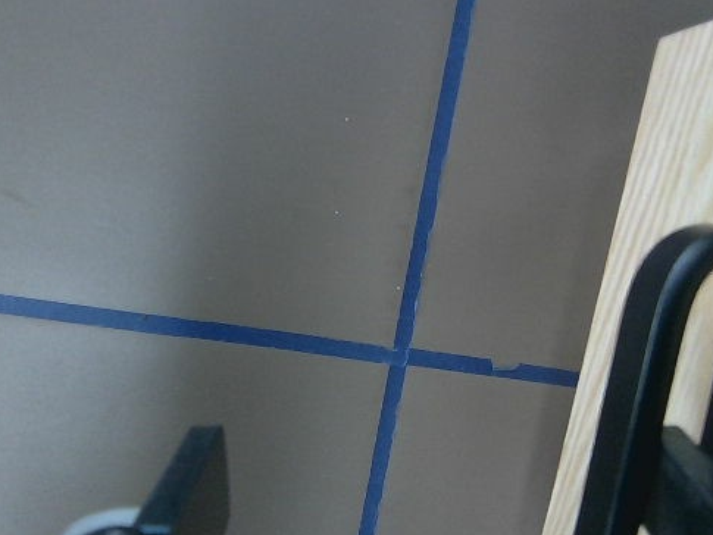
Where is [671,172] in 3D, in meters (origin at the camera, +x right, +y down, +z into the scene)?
(0.105, -0.032, 0.226)

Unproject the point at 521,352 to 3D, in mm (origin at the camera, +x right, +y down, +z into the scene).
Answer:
(91, 47, 376)

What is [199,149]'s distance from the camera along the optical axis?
0.34 m

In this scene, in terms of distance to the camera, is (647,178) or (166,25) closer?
(647,178)

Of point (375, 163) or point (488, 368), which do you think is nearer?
point (375, 163)

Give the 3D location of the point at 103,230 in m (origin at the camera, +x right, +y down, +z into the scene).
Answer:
(-0.124, -0.018, 0.343)

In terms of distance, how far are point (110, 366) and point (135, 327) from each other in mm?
24

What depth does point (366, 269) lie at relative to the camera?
360mm

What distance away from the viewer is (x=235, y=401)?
0.36 meters

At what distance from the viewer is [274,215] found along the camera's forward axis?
351 millimetres

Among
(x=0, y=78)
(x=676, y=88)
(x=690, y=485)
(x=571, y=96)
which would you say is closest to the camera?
(x=690, y=485)

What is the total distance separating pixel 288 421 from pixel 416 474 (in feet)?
0.26

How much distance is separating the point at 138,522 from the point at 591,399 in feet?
0.61

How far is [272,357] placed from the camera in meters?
0.36

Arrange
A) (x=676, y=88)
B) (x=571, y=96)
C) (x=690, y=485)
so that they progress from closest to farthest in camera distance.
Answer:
1. (x=690, y=485)
2. (x=676, y=88)
3. (x=571, y=96)

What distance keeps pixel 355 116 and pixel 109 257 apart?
14.1 centimetres

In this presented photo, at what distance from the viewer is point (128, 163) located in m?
0.34

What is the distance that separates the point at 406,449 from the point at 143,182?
19.7 cm

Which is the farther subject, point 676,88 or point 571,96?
point 571,96

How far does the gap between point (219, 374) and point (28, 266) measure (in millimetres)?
107

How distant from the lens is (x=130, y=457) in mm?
361

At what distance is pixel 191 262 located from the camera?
35.0 cm

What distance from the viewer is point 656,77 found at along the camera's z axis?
0.25m
